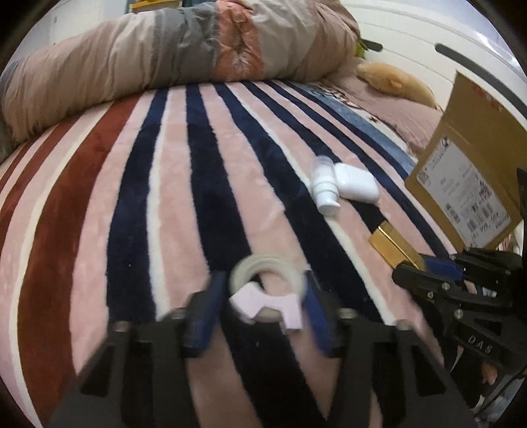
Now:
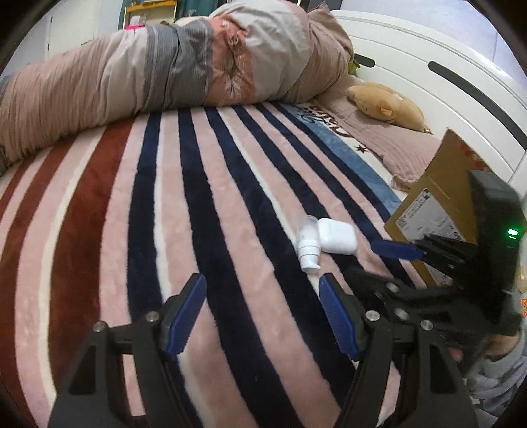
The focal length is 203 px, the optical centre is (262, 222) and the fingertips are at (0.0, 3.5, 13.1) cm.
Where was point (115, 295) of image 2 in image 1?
[96, 236]
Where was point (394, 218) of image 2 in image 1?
[414, 173]
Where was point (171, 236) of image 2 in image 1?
[168, 175]
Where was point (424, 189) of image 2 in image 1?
[443, 136]
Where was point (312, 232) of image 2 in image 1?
[328, 171]
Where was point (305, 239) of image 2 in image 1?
[321, 176]
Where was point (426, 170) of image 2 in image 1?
[442, 117]
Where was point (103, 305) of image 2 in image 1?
[81, 248]
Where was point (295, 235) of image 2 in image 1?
[308, 177]
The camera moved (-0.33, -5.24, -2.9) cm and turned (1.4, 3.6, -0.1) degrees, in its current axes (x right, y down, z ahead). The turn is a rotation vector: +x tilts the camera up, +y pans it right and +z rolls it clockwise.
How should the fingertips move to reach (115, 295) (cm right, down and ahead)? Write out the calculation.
Same point in image 1: (96, 236)
Lens distortion: too large to triangulate
Estimated depth ≈ 13.6 cm
Right of the camera ≈ -13.1 cm
Down from the camera ≈ 6.4 cm
From the fingertips = (right, down, depth) - fingertips = (-13.1, 6.4, 13.6) - (0.0, 3.5, 13.1) = (-13.1, 2.9, 0.5) cm
Between the fingers? no
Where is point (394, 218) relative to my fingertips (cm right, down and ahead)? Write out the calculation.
Same point in image 1: (414, 173)
Lens distortion: too large to triangulate
Estimated depth ≈ 24.3 cm
Right of the camera ≈ 18.6 cm
Down from the camera ≈ -0.6 cm
From the fingertips = (right, down, depth) - fingertips = (18.6, -0.6, 24.3) - (0.0, 3.5, 13.1) = (18.6, -4.1, 11.2) cm
Between the fingers? no
